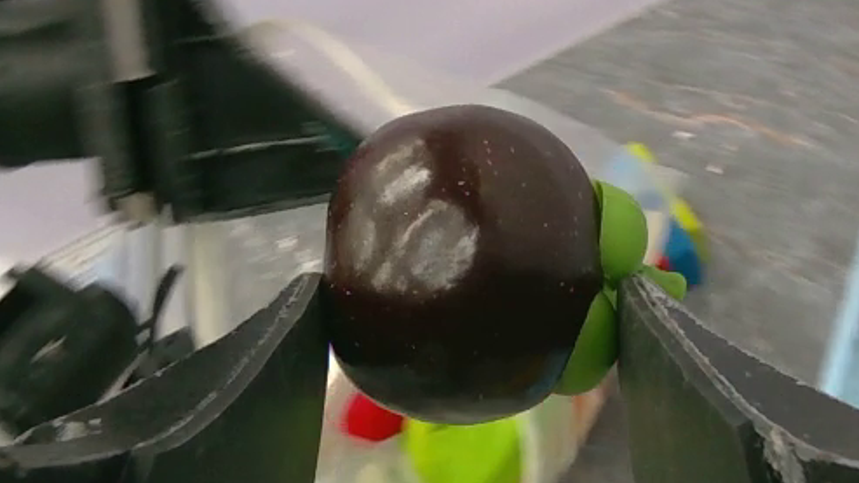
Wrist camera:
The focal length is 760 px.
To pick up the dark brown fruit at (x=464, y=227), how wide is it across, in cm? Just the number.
5
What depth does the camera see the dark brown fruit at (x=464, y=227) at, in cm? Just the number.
13
